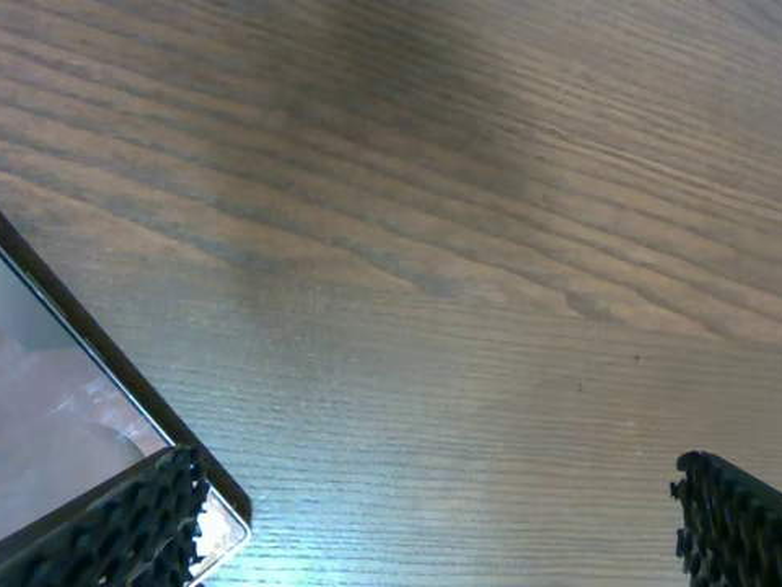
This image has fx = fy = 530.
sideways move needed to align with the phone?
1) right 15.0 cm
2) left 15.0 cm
2) left 15.0 cm
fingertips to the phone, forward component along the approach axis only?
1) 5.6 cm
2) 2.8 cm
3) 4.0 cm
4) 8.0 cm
4) 8.0 cm
